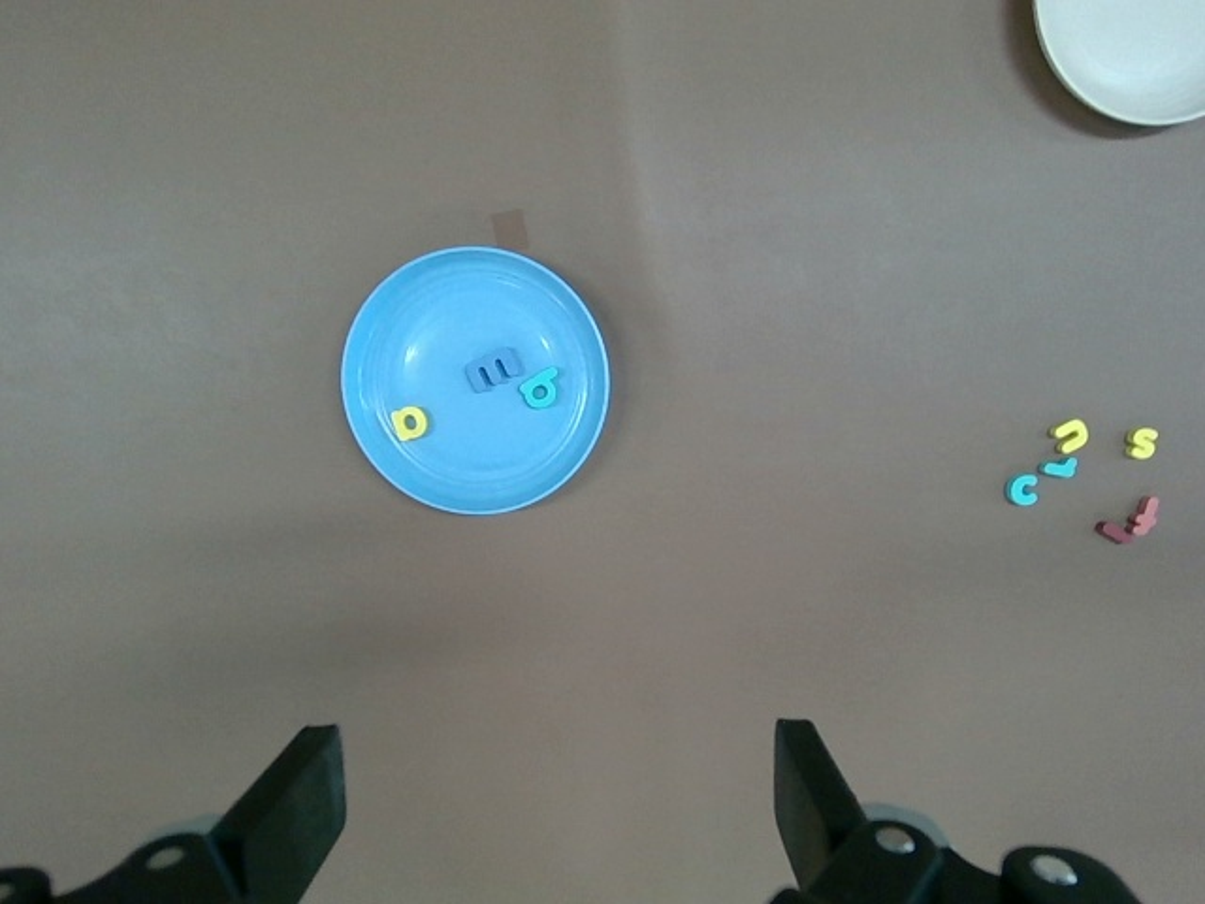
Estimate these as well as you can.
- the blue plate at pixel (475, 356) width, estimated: 0.196 meters
